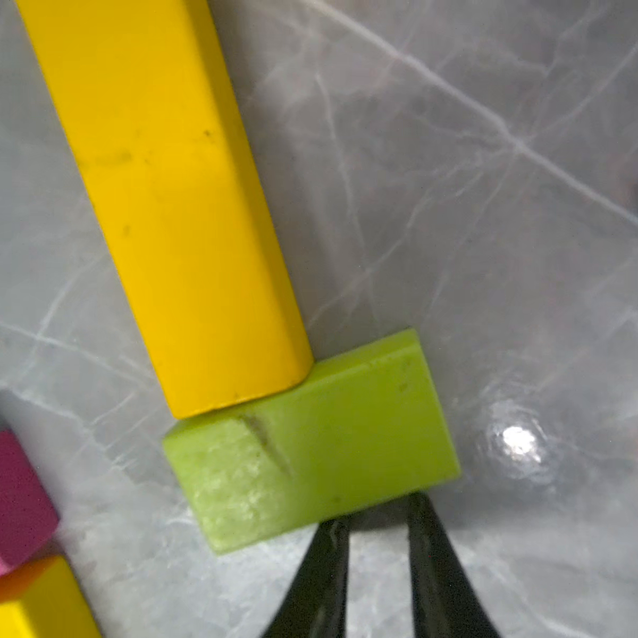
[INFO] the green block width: 1.2 inches
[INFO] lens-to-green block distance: 3.0 inches
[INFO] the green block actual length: 2.3 inches
